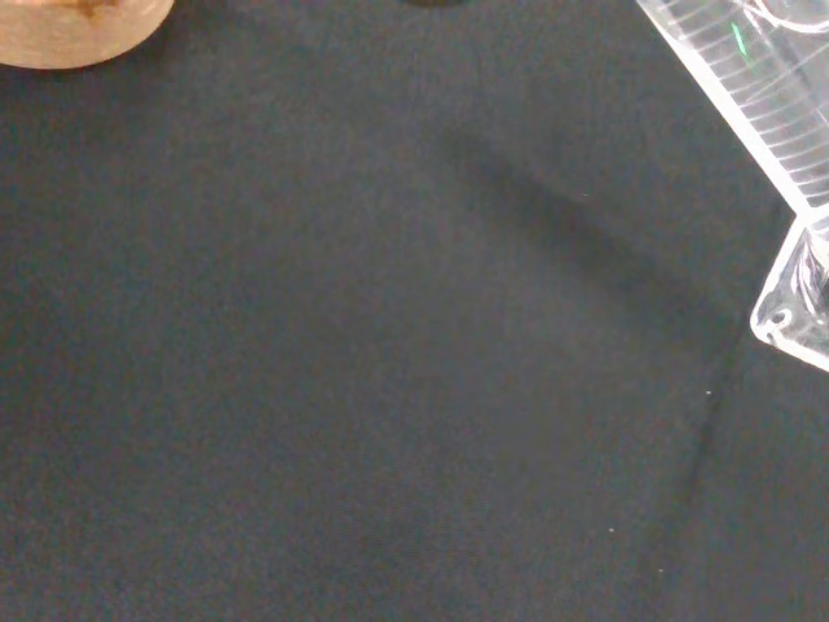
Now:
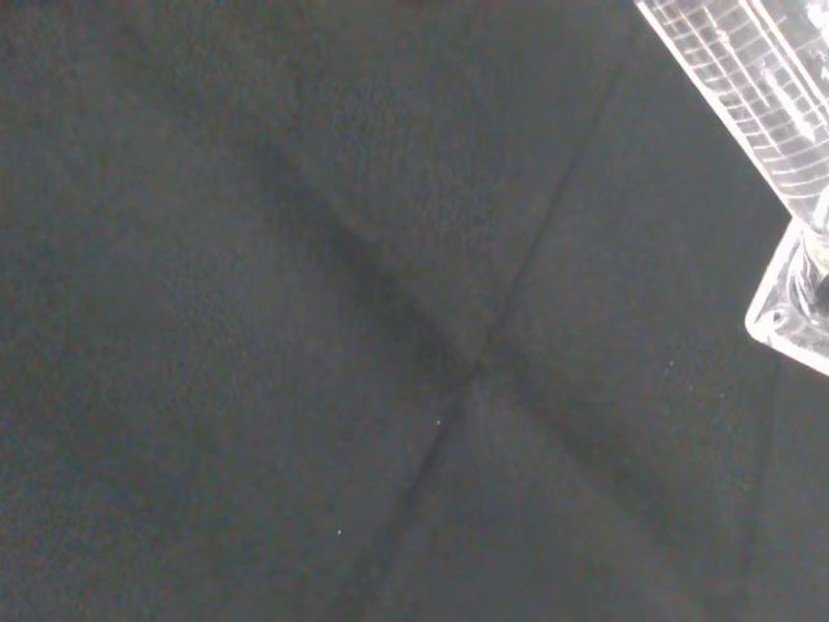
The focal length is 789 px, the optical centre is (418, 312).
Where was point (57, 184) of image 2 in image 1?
[255, 214]
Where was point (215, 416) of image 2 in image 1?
[451, 419]
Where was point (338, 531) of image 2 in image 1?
[613, 528]
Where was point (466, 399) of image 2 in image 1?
[740, 359]
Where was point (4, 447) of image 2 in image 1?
[250, 478]
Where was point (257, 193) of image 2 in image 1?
[451, 180]
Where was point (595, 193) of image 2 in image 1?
out of view
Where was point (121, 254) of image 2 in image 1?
[326, 270]
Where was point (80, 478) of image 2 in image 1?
[327, 500]
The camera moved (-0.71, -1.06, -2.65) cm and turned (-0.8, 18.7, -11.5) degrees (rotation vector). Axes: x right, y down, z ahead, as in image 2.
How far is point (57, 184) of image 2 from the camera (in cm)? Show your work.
Same point in image 1: (255, 214)
Lens distortion: small
Corrected for the turn = (255, 214) rotated by (0.8, -18.7, 11.5) degrees = (-14, 127)
Parallax in x = -14 − 57 = -71 px
Pixels from centre = -14 − 418 = -432 px
Depth = (focal length × move right − pixels from centre × move ahead) / parallax = (789 × (-0.71) − (-432) × (-2.65)) / (-71) = (-560.19 − 1144.8) / (-71) = -1704.99 / (-71) = 24.0 cm
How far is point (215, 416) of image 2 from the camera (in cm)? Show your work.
Same point in image 1: (451, 419)
Lens distortion: small
Corrected for the turn = (451, 419) rotated by (0.8, -18.7, 11.5) degrees = (167, 390)
Parallax in x = 167 − 215 = -48 px
Pixels from centre = 167 − 418 = -251 px
Depth = (focal length × move right − pixels from centre × move ahead) / parallax = (789 × (-0.71) − (-251) × (-2.65)) / (-48) = (-560.19 − 665.15) / (-48) = -1225.34 / (-48) = 25.5 cm
